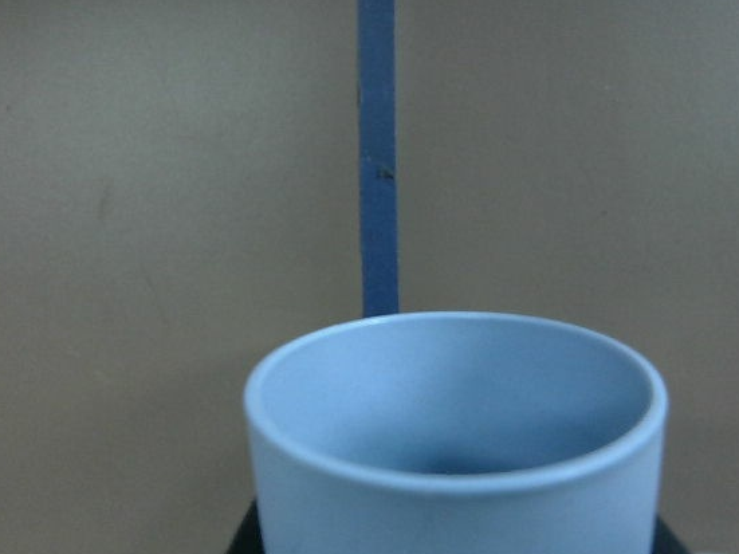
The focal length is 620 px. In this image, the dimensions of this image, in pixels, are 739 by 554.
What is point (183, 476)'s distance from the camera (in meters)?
0.173

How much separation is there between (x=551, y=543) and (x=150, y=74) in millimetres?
147

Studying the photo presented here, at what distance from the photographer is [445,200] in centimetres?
17.1

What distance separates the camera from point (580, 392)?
169mm

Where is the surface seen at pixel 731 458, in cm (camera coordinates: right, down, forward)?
(10.6, 5.3, 17.7)

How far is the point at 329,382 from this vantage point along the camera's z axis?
16.5 cm

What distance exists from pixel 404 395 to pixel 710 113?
11.6 cm

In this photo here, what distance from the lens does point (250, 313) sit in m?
0.172

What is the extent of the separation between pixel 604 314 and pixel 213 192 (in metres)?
0.113

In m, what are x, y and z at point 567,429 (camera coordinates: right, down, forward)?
(0.054, 0.041, 0.166)

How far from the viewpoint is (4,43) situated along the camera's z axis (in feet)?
0.548

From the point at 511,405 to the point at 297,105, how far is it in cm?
10.0

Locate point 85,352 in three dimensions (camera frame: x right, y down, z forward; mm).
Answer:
(-76, 20, 171)

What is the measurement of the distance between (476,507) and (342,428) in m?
0.067

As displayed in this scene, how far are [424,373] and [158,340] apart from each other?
2.85 inches

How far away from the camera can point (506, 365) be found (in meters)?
0.170

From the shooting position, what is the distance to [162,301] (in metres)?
0.171

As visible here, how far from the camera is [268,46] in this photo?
168 millimetres
